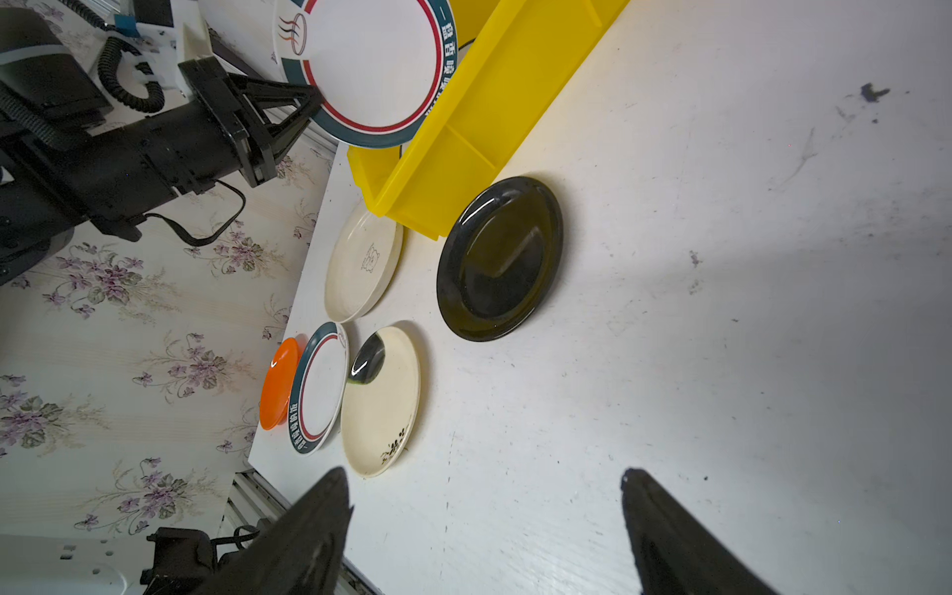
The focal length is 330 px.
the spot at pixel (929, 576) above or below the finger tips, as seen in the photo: below
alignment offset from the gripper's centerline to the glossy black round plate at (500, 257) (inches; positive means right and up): (0.8, -1.1)
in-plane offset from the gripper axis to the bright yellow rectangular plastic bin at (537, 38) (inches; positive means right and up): (2.0, 5.6)
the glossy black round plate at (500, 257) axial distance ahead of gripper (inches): 9.5
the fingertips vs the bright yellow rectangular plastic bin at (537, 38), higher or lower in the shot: lower
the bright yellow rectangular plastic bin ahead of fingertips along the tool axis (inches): 11.3
